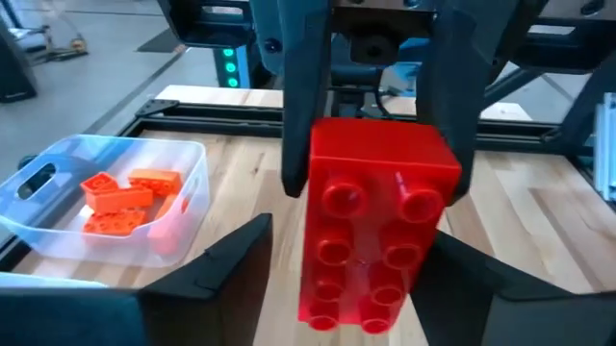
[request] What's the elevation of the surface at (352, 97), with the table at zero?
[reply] 0.076 meters
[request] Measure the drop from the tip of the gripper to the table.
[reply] 0.215 meters
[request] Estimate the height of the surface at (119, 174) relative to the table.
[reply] 0.017 meters
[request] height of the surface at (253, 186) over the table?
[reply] 0.000 meters
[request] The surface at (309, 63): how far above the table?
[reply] 0.264 meters
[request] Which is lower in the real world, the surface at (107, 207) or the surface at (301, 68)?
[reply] the surface at (107, 207)
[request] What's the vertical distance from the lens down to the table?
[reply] 0.301 meters
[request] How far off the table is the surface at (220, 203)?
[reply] 0.000 meters
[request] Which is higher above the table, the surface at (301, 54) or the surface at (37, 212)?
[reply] the surface at (301, 54)
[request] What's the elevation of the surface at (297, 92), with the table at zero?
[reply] 0.257 meters
